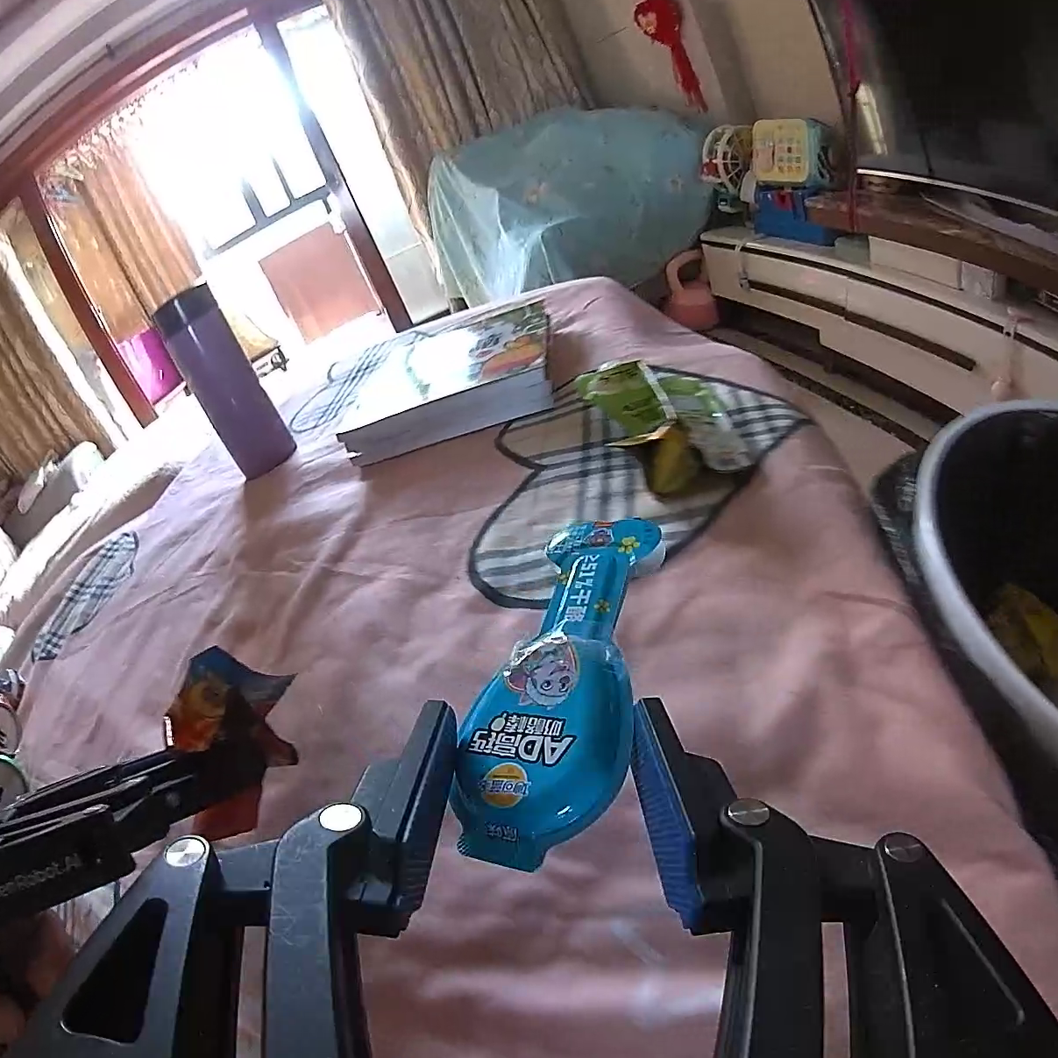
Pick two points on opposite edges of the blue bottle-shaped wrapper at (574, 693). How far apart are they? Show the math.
True size: about 3.2 cm
Endpoints: (492, 679), (631, 703)
Apparent size = sqrt((631 - 492)^2 + (703 - 679)^2) = 141 px
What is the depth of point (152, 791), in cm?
11.8
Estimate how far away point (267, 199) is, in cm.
262.0
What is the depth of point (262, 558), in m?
0.336
